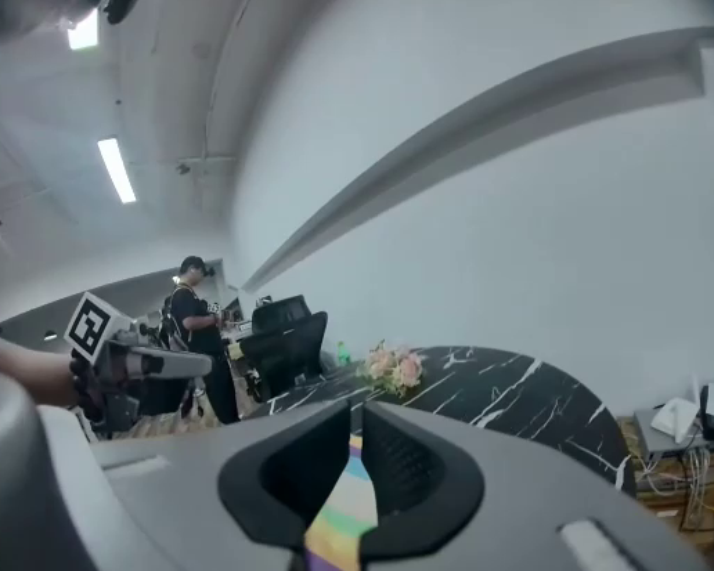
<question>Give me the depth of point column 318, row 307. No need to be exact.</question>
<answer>approximately 175 centimeters</answer>
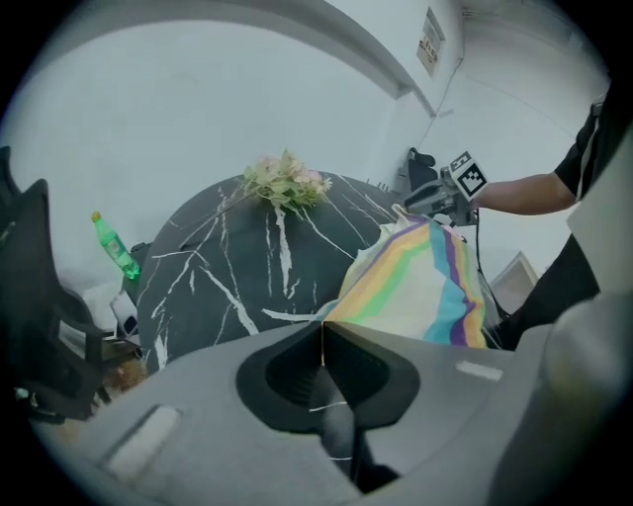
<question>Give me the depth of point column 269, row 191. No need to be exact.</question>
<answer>approximately 27 centimeters</answer>
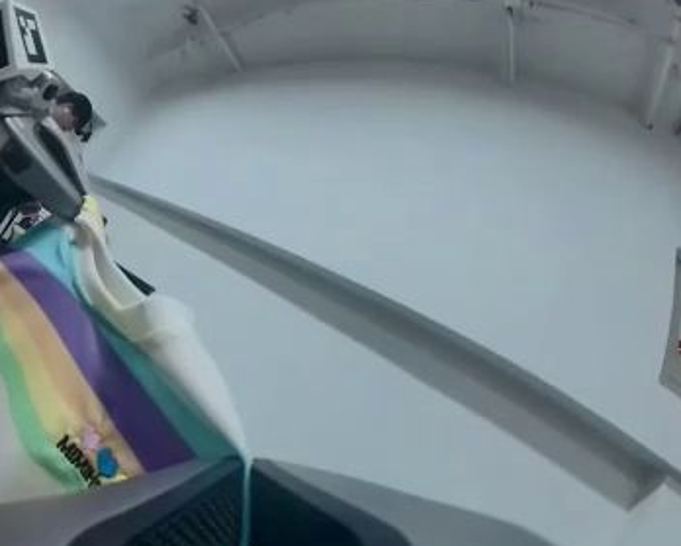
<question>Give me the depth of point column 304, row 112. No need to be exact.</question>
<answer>approximately 182 centimeters</answer>
